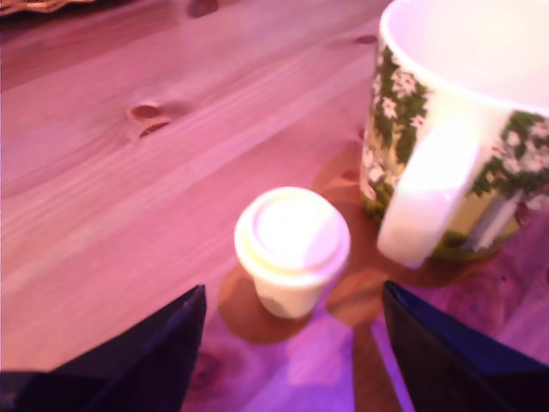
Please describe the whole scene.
A small, pale, tapered object that looks like a coffee capsule sits on a wooden surface with visible knots. To its right is a mug with a floral pattern and a pale handle. Two dark gripper fingers reach in from the bottom of the view, and the light has a pink and purple tint.
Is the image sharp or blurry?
Somewhat blurry
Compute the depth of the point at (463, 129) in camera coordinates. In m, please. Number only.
0.110
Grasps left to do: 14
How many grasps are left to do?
14 grasps
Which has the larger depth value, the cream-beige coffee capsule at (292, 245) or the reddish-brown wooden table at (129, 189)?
reddish-brown wooden table
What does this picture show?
It shows a small pale capsule-like object next to a flowered mug on a wooden surface, with dark gripper fingers in the foreground.
